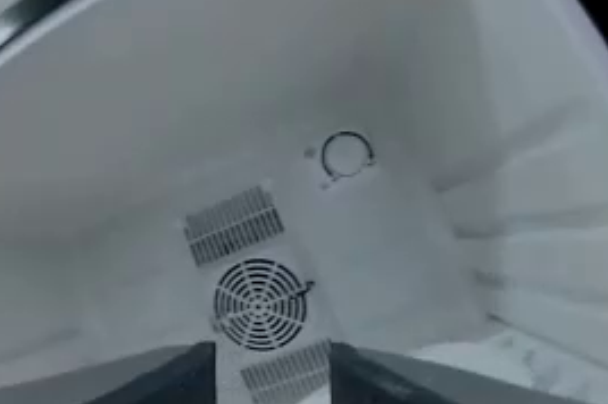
Depth of the fan grille at column 259, row 303 from the viewer?
Answer:
28.2 centimeters
3 centimeters wide hole, the fan grille at column 259, row 303 pass or not
Answer:
Nope
